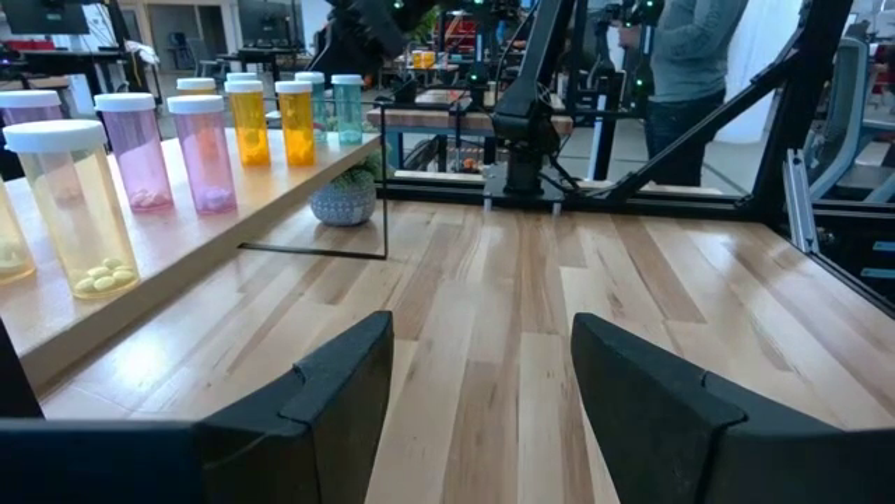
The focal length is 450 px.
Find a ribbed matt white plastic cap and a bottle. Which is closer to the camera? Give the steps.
Ribbed matt white plastic cap: pixel (203, 104), depth ≈ 23.7 cm
Bottle: pixel (58, 146), depth ≈ 15.6 cm
Comparison: 15.6 < 23.7
Closer to the camera: bottle
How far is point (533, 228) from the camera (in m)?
0.639
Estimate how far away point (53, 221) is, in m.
0.162
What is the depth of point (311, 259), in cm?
53.7
